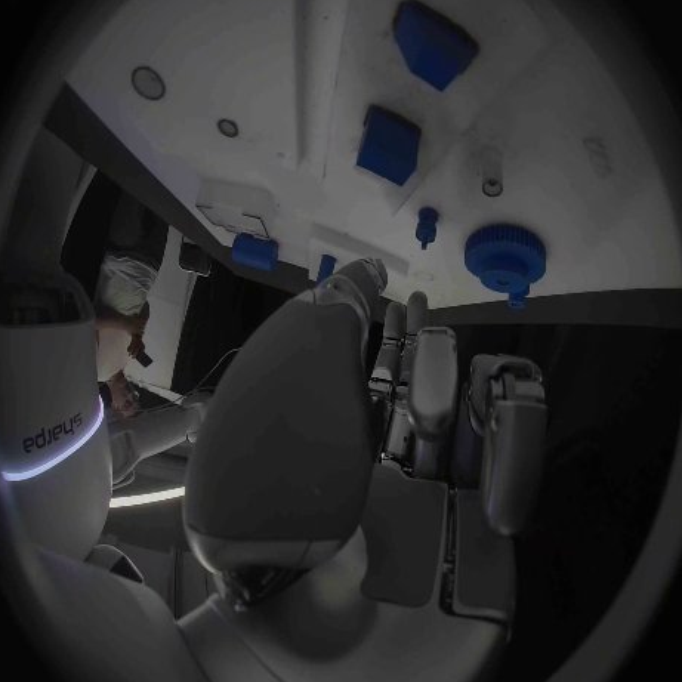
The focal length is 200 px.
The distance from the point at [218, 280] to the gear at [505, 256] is 1.751 metres.
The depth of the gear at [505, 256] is 0.100 metres.
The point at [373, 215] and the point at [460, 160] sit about 0.075 metres from each other.
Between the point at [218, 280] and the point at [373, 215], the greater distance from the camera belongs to the point at [218, 280].
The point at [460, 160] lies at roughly 0.070 metres from the camera.
